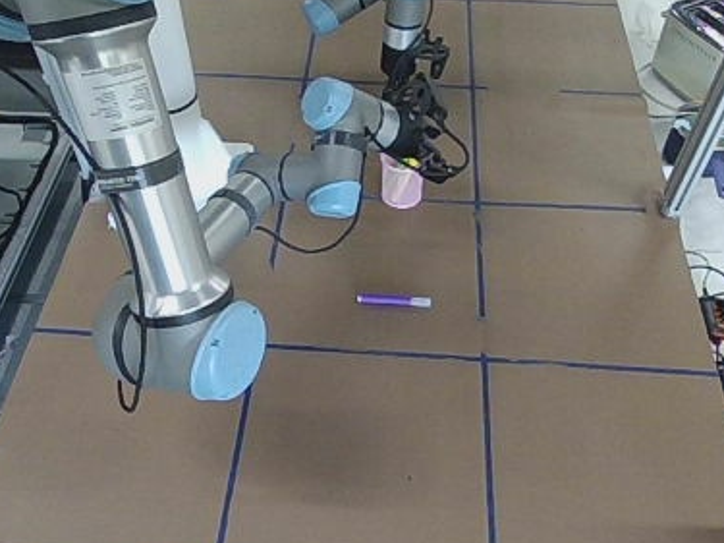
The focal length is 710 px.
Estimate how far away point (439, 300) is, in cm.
131.5
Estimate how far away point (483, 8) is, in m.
1.912
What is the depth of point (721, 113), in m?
1.226
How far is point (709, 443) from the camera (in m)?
1.145
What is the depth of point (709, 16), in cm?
176.5
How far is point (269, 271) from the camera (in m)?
1.357
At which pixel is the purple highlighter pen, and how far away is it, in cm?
(385, 300), 130.8 cm
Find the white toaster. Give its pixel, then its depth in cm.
(697, 31), 177.4 cm
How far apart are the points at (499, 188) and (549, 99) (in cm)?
36.0
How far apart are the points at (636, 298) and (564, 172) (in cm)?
36.2
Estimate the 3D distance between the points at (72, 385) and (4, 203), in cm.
163.6
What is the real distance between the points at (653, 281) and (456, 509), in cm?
62.0
